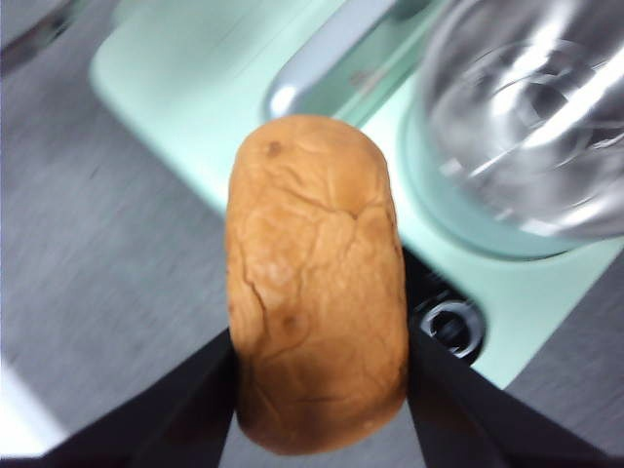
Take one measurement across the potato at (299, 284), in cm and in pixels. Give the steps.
Real span ≈ 4.3 cm
Endpoints: (228, 288), (405, 279)
Apparent span = √((405 − 228)² + (288 − 279)²) = 177 px
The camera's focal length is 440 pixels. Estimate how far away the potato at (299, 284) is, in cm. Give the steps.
Distance from the camera = focal length × real span / apparent span = 440 × 4.3 / 177 = 10.7 cm
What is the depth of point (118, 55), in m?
0.300
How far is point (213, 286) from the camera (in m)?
0.354
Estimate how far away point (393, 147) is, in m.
0.301
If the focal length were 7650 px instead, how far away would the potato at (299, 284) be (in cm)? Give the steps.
Distance from the camera = focal length × real span / apparent span = 7650 × 4.3 / 177 = 185.8 cm
